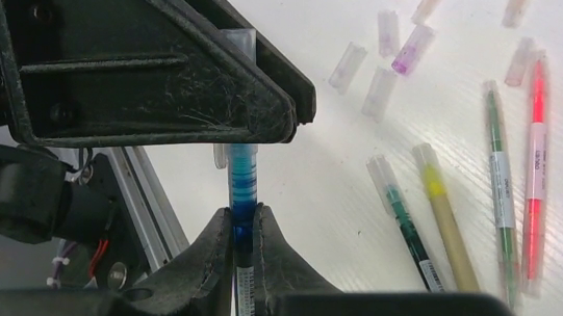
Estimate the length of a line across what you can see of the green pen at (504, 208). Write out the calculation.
Real size ≈ 14.4 cm
Edges: (491, 81), (514, 306)
Apparent size = √((514 - 491)² + (306 - 81)²) = 226 px
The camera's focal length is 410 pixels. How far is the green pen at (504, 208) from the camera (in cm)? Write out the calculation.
Distance from the camera = focal length · real size / apparent size = 410 · 14.4 / 226 = 26.1 cm
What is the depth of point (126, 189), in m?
0.482
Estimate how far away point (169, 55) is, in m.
0.118
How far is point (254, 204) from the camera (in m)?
0.138
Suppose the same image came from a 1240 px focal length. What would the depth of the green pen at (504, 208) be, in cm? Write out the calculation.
Distance from the camera = focal length · real size / apparent size = 1240 · 14.4 / 226 = 79.0 cm
